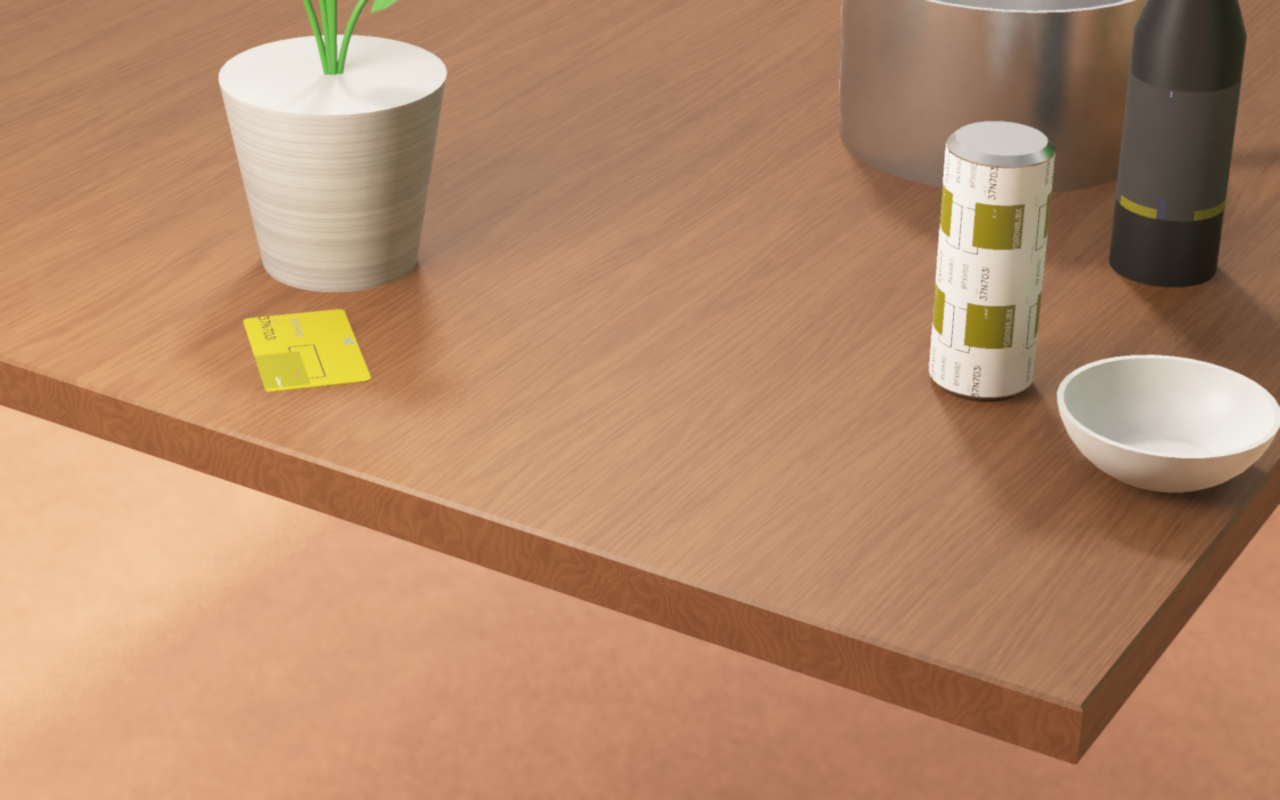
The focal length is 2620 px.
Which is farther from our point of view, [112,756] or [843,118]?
[112,756]

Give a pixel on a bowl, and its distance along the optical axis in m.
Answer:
(1167,420), 1.294 m

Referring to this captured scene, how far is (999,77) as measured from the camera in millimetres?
1529

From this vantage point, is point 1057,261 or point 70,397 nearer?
point 70,397

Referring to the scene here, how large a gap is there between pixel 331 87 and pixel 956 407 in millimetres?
374

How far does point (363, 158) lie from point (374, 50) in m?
0.094

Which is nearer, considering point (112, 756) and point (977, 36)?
point (977, 36)

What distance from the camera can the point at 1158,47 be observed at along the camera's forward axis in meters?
1.396

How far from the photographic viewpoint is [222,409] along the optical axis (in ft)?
4.286

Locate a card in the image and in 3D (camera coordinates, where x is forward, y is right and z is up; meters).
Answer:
[306, 350], at (1.364, -0.173, 0.026)

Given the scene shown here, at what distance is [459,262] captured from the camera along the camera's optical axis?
1.466m

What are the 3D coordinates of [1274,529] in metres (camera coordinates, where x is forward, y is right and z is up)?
(2.440, 0.590, -0.120)

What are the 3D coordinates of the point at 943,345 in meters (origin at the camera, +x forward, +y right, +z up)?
(1.321, 0.153, 0.027)

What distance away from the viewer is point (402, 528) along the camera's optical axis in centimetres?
125.0

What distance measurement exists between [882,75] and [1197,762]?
786 millimetres

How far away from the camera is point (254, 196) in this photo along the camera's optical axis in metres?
1.418

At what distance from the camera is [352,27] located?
1405mm

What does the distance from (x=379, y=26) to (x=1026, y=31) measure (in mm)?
501

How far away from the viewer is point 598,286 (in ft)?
4.729
